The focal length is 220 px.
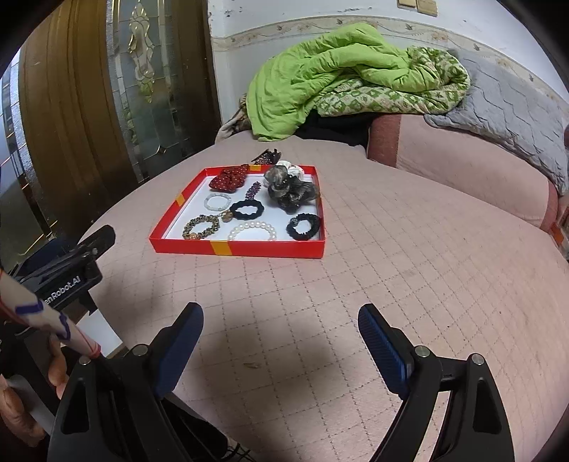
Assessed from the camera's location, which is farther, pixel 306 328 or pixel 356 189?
pixel 356 189

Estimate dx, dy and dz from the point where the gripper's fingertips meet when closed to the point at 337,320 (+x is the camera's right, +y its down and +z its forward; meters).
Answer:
(0.061, 0.046, 0.095)

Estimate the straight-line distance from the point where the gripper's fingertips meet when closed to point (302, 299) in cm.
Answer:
12.4

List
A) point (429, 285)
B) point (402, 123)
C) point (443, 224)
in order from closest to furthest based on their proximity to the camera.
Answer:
point (429, 285) → point (443, 224) → point (402, 123)

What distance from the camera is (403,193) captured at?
17.24 inches

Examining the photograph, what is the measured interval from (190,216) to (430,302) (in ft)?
1.351

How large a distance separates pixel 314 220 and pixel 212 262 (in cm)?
16.6

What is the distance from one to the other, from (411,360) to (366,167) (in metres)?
0.585

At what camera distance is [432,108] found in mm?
445

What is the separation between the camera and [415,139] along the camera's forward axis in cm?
51.0

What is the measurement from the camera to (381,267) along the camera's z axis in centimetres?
28.1

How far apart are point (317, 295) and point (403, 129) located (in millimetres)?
594

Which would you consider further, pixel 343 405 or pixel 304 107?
pixel 304 107

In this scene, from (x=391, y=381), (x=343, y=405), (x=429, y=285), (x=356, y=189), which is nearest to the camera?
(x=391, y=381)

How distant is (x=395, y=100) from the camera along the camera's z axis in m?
0.488

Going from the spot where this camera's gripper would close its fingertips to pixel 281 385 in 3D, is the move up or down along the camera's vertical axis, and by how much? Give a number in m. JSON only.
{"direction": "down", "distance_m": 0.095}

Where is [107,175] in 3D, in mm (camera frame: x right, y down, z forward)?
(-726, -291, 664)

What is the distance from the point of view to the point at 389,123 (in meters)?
0.542

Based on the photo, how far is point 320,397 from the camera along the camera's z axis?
0.164 m

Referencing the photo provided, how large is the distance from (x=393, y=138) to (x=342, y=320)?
593 millimetres

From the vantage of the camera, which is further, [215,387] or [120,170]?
[120,170]

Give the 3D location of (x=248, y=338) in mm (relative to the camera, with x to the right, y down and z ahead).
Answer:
(-34, 97, 213)

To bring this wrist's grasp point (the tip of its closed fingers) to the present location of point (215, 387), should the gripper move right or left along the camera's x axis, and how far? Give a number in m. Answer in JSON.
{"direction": "left", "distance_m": 0.065}

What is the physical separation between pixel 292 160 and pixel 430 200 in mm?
375

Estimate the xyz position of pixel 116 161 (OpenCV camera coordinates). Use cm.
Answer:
(-69.9, -35.8, 68.0)

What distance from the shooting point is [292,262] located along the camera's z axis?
0.962 feet

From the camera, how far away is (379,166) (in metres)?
0.570
